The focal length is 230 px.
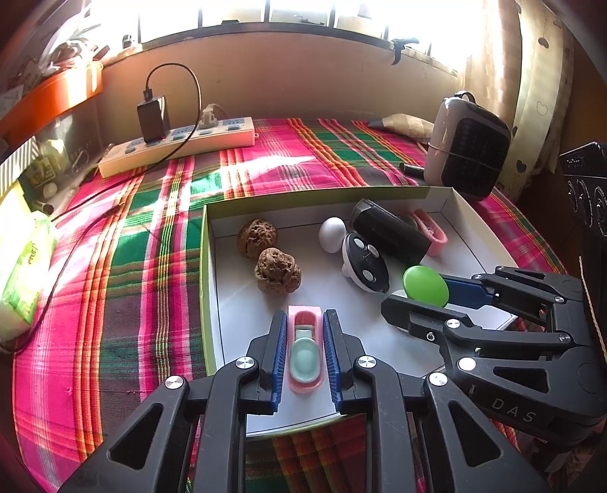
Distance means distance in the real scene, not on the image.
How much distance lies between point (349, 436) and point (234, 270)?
5.04 inches

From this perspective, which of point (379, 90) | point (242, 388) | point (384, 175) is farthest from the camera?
point (379, 90)

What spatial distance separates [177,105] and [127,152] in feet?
0.67

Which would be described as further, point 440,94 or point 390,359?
point 440,94

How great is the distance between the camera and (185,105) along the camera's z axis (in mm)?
369

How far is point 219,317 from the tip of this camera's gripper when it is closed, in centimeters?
5.1

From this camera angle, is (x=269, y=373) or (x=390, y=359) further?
(x=390, y=359)

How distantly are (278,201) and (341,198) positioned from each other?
1.97 inches

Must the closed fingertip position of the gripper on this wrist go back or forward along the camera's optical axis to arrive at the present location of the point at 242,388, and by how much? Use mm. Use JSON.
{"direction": "back", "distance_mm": 62}

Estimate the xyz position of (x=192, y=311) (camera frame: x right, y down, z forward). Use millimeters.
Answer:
(-72, 35, 137)

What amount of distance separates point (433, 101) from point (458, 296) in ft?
2.06

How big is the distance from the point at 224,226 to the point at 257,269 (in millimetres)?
54

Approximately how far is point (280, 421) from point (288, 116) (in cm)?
53.5

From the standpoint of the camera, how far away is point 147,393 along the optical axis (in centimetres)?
9.8

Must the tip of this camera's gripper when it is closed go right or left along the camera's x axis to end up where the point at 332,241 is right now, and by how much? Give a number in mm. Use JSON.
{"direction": "right", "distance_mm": 21}

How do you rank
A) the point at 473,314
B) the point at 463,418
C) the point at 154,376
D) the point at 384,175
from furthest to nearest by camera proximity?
1. the point at 384,175
2. the point at 473,314
3. the point at 154,376
4. the point at 463,418

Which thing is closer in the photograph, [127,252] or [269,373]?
[269,373]

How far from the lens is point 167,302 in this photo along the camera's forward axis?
0.455ft

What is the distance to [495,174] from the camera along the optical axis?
0.22 metres

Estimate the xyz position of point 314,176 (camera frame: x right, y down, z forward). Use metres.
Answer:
(0.013, -0.090, 0.248)

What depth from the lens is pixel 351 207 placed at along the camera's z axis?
0.19 m

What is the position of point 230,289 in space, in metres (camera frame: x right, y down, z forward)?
(-0.048, 0.021, 0.148)

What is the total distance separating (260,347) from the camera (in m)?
0.09

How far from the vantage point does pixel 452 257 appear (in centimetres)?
18.6

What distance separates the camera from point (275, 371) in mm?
75

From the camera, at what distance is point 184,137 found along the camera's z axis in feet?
0.87

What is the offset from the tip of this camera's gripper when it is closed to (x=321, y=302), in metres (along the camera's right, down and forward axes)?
(0.012, -0.006, 0.018)
